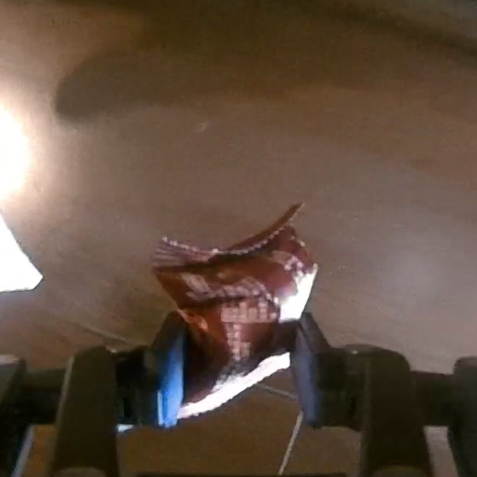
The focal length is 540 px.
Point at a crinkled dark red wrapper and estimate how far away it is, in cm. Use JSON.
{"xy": [236, 296], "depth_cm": 12.1}
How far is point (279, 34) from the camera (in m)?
0.344
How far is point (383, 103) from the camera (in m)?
0.333
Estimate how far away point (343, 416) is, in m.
0.097
